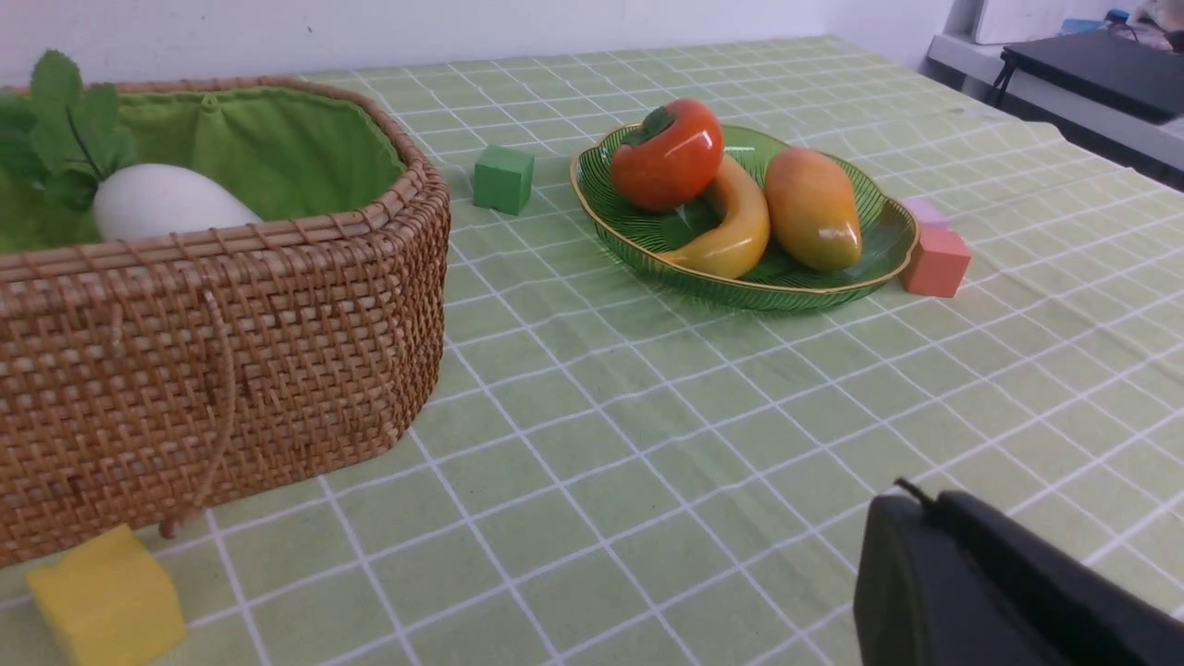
[INFO] width (the mango seen at (x=807, y=183)) (centimeters): 5.9
[INFO] distance from camera to the mango seen at (x=807, y=183) (centimeters): 57.5
[INFO] farther target (the white radish seen at (x=158, y=200), the banana seen at (x=725, y=251)): banana
[INFO] line length the banana seen at (x=725, y=251) to the white radish seen at (x=158, y=200) (centimeters): 33.3
[INFO] the mango seen at (x=807, y=183) major axis length (centimeters): 9.3
